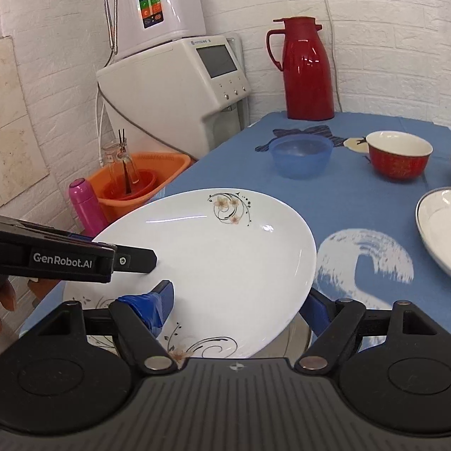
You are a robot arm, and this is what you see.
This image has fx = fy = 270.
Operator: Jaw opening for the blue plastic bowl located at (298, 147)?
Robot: 8.6 cm
